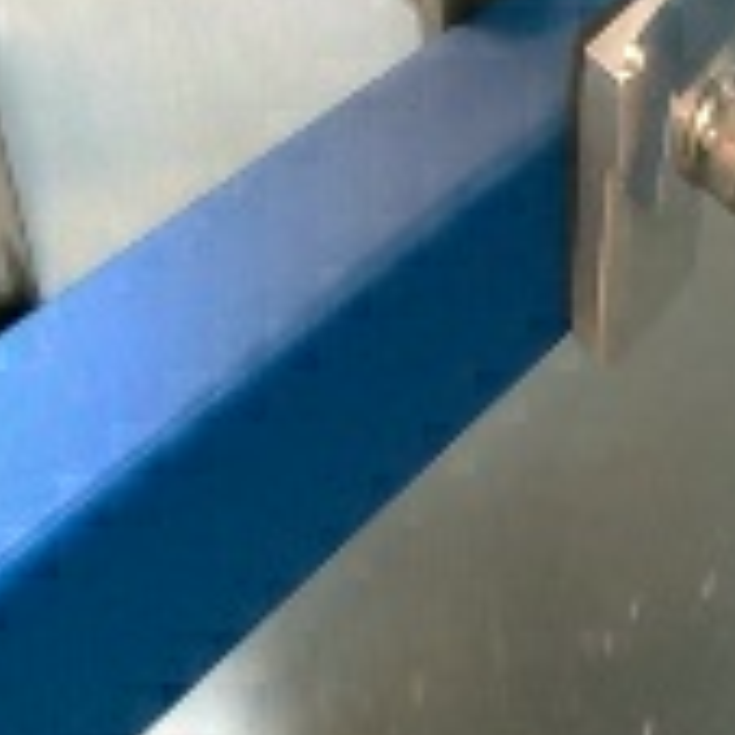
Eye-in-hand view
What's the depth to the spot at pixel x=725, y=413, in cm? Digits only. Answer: 18.7
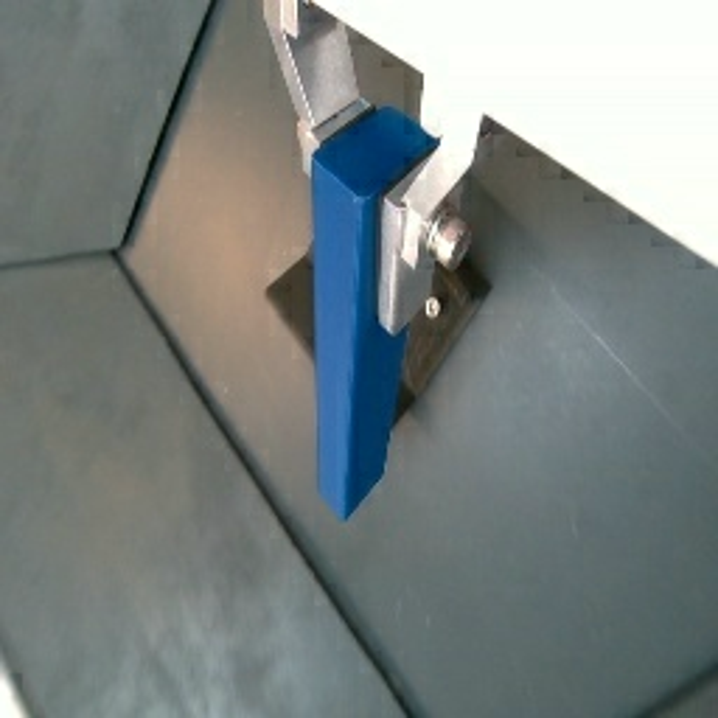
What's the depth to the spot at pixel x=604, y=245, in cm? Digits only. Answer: 25.8
